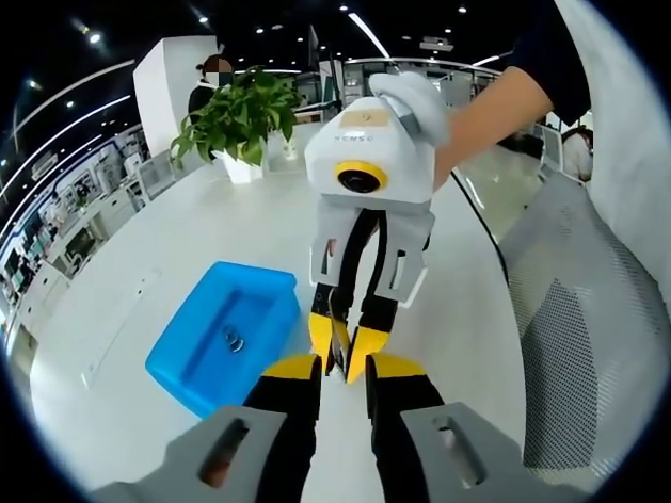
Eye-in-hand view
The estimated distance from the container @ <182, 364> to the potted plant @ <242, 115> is 19.5 inches.
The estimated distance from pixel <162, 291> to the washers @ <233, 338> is 7.8 inches.
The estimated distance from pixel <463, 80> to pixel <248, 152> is 242.6 inches.
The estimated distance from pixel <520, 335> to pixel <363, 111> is 11.0 inches.
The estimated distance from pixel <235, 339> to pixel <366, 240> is 7.2 inches.
